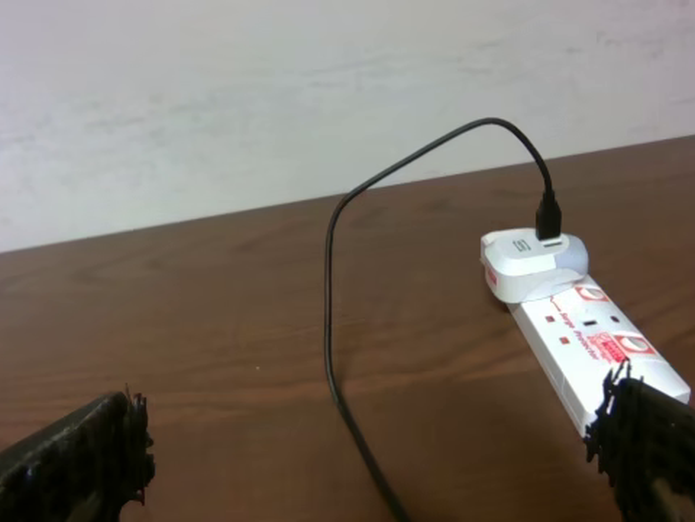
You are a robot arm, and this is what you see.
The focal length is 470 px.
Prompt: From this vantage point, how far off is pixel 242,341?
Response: Roughly 398 millimetres.

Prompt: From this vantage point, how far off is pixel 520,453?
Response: Roughly 265 millimetres.

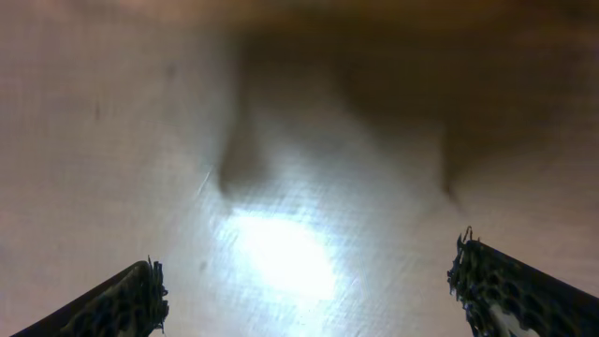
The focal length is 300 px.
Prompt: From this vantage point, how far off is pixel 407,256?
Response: Roughly 128 millimetres.

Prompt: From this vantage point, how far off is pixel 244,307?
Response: Roughly 145 millimetres.

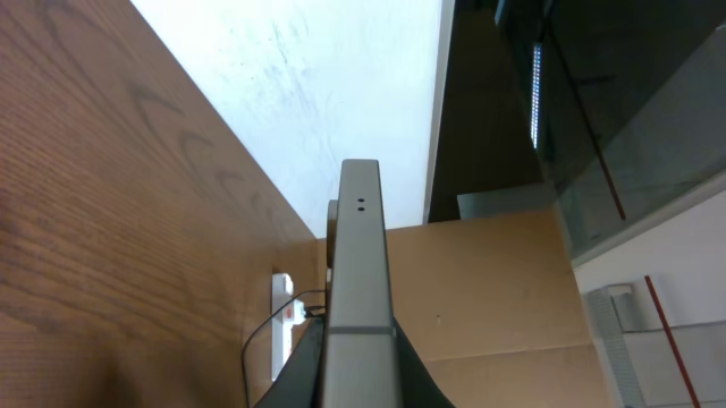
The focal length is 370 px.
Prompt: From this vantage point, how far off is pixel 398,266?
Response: Roughly 1150 millimetres.

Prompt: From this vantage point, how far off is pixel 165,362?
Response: Roughly 397 millimetres.

